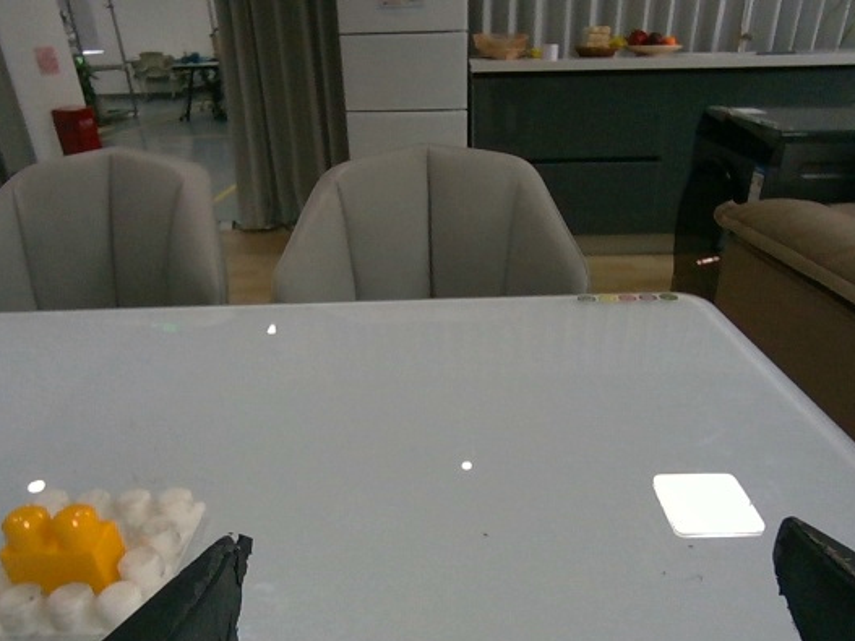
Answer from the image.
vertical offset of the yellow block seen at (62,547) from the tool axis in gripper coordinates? Move 20.6 centimeters down.
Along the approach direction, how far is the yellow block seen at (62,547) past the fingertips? Approximately 21.6 centimeters.
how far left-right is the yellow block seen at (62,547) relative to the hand About 23.1 centimeters left.
